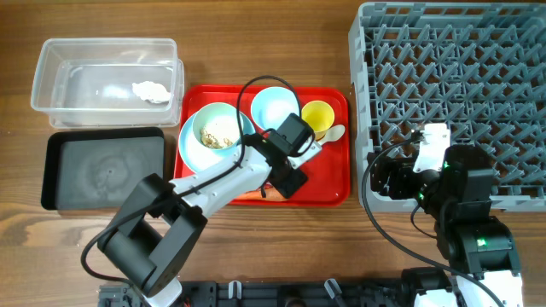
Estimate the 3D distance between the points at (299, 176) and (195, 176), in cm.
32.2
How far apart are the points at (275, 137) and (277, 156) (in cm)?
7.1
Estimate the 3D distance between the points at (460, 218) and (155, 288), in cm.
40.8
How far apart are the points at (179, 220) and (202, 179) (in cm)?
7.9
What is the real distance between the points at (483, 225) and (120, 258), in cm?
45.7
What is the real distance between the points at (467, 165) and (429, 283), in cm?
27.4
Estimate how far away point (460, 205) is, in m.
0.522
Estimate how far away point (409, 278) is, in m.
0.697
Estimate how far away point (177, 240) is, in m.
0.438
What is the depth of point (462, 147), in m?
0.551
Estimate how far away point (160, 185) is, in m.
0.461
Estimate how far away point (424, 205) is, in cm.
61.1
